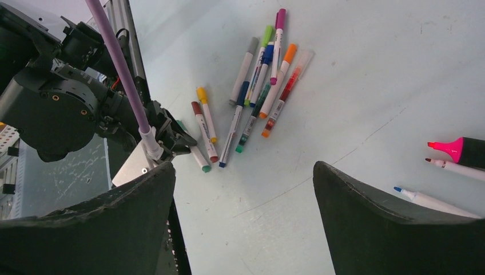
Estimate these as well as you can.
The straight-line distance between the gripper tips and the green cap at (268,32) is 31 cm.
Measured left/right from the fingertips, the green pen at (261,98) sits 3 cm right.
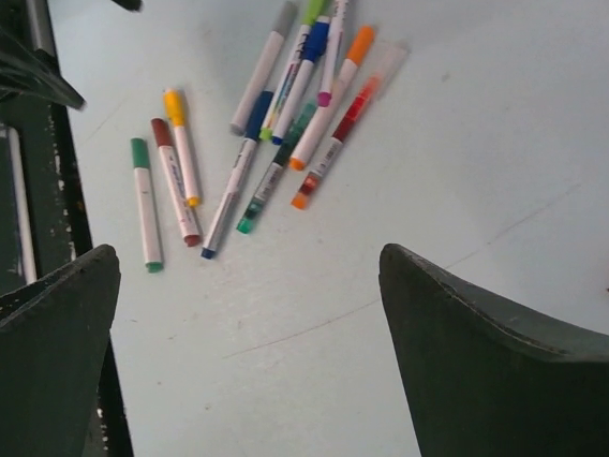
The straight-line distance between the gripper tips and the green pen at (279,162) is 21 cm.
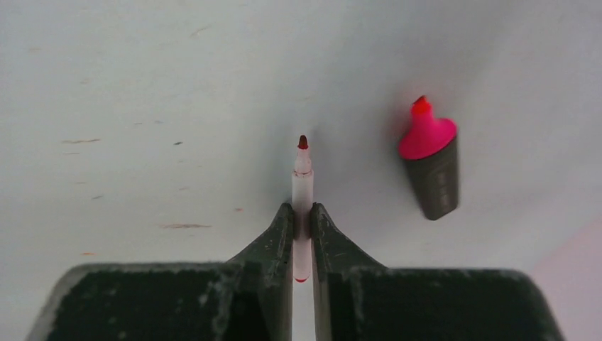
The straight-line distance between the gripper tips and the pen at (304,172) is 3 cm.
